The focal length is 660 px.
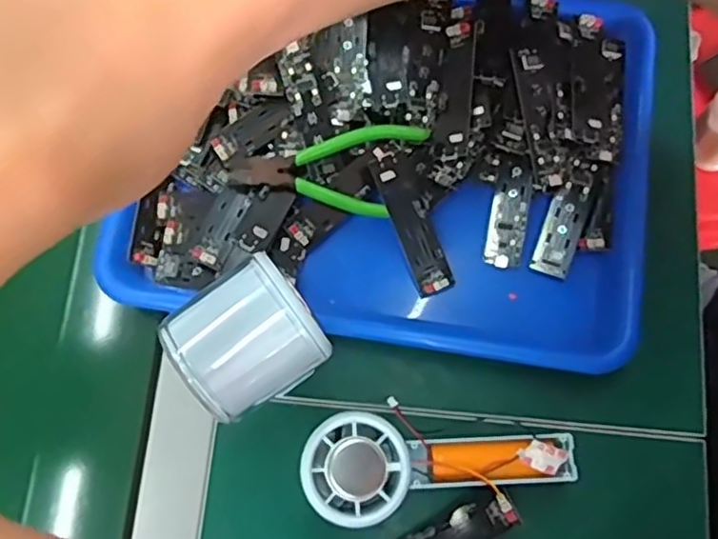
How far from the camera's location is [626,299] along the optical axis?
1.296ft

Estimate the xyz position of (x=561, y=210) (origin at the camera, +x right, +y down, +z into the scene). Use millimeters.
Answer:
(130, -38, 425)

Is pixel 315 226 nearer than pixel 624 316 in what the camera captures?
No

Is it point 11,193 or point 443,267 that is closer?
point 11,193

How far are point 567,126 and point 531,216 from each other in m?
0.061

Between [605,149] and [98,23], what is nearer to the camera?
[98,23]

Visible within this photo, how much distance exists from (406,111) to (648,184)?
0.162 meters

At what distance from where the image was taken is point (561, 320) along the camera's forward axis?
1.329ft

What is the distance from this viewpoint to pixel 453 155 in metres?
0.422

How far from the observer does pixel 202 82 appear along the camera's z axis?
0.151 meters

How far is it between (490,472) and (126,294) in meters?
0.244

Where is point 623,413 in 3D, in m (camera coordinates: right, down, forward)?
(0.163, 0.089, 0.407)

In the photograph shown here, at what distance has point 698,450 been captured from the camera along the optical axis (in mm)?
396

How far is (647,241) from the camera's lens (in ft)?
1.371

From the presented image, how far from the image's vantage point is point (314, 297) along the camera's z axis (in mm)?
424

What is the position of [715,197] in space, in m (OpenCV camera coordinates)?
(0.409, -0.082, 0.758)

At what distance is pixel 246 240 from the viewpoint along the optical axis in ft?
1.376

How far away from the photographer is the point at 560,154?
0.425m

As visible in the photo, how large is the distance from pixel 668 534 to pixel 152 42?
1.292 ft

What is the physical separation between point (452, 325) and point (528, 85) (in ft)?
0.535

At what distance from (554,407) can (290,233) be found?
0.653ft
